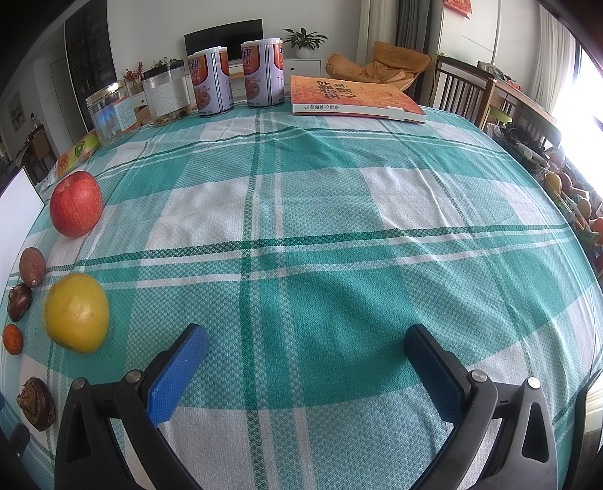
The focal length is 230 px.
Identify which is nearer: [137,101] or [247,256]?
[247,256]

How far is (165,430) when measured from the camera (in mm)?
76

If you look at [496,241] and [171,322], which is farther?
[496,241]

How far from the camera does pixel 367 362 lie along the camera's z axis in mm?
101

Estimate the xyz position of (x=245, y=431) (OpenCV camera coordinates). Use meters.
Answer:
(-0.027, 0.078, 0.082)

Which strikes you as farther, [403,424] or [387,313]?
[387,313]

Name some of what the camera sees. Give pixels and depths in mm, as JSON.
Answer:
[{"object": "book", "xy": [354, 98], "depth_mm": 273}]

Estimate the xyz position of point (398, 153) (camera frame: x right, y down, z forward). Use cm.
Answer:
(9.9, -11.1, 21.3)

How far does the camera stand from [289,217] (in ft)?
0.513

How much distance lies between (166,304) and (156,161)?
0.202m

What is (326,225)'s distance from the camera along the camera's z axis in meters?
0.153

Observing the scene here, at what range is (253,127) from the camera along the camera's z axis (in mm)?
256

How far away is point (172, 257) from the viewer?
0.451 feet

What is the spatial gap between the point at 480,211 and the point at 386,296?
14.1cm

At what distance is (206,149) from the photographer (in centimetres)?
22.7

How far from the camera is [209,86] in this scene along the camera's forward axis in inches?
10.28

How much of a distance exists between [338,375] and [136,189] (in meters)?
0.250

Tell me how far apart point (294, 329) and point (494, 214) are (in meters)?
0.210
